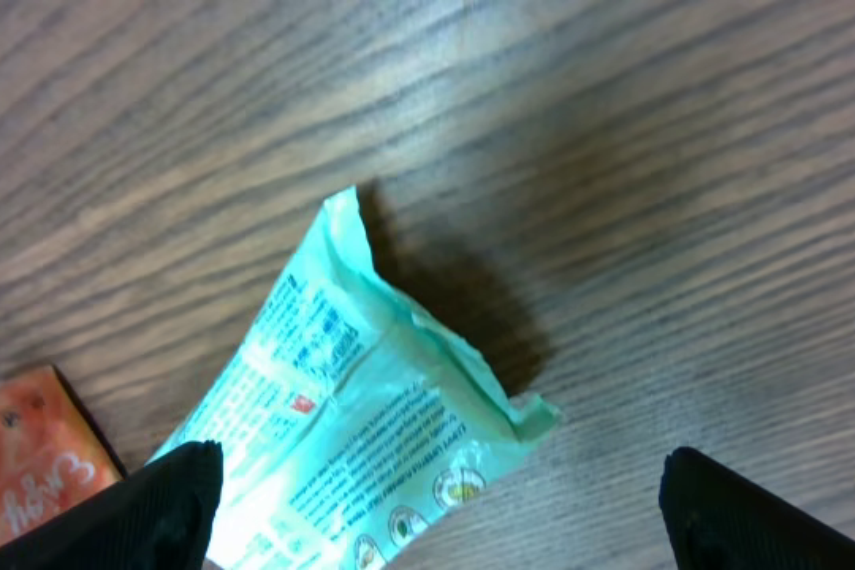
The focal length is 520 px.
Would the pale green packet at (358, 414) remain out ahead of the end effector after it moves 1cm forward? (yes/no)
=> Yes.
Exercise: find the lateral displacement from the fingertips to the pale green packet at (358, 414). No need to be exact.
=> Left 2cm.
